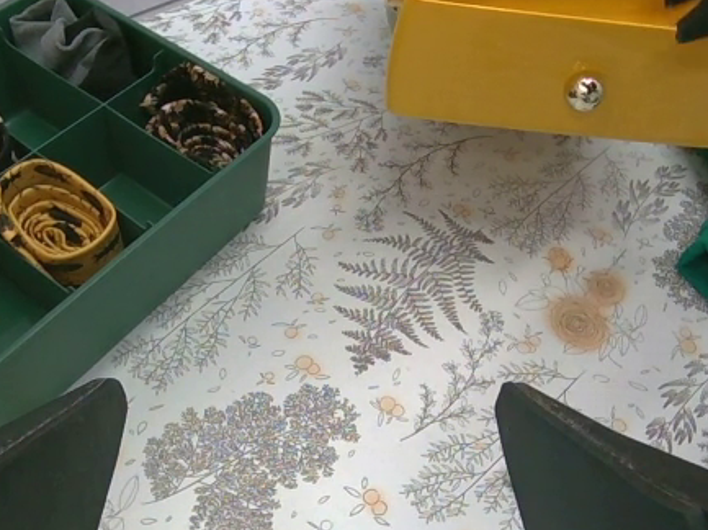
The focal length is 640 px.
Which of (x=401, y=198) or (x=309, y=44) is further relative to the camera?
(x=309, y=44)

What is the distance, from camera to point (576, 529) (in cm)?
10.5

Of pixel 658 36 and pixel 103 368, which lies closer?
pixel 658 36

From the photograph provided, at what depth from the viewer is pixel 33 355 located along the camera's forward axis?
1.068ft

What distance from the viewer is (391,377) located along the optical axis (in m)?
0.414

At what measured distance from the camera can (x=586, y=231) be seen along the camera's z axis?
0.510 m

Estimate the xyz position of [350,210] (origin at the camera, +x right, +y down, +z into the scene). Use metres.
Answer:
(-0.003, -0.041, 0.495)

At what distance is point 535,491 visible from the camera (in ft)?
0.411

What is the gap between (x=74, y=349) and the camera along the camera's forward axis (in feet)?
1.182

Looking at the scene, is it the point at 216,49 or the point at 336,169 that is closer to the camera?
the point at 336,169

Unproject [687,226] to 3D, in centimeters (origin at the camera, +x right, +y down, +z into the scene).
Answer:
(26.4, -2.9, 52.5)

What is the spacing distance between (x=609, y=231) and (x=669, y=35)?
17.8cm

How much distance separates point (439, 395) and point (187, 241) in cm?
18.8

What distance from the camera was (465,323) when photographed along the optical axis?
0.446m

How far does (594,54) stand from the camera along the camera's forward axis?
0.377 meters

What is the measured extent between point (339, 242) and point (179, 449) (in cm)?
18.8

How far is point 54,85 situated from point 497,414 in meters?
0.427

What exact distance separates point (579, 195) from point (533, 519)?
44.5cm

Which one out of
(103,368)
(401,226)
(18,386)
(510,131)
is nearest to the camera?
(18,386)

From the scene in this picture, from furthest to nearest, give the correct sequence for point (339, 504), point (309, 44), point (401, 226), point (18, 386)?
point (309, 44) > point (401, 226) > point (339, 504) > point (18, 386)

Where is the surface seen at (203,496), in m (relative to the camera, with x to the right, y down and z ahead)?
(-0.086, 0.133, 0.355)

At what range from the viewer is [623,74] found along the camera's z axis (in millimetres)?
386
